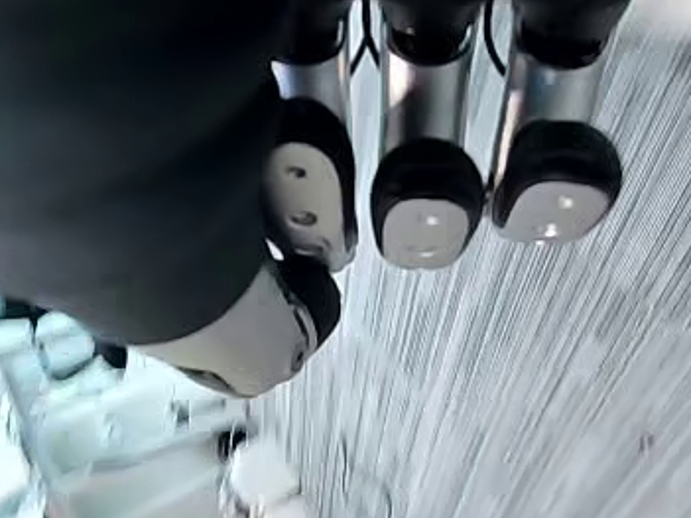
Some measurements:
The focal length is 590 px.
- Pixel [676, 150] or pixel [455, 130]: which one is nearer the camera?
- Pixel [455, 130].
- What's the straight distance from pixel [400, 134] over to pixel [595, 158]?
- 4.2cm.
- What is the Euclidean distance between pixel [280, 379] and pixel [676, 150]?
- 62.0cm.
- Pixel [315, 276] — depth?
- 14.8cm.
- How far away does pixel [280, 379] sit from the point where this was shot?
- 14.5cm.
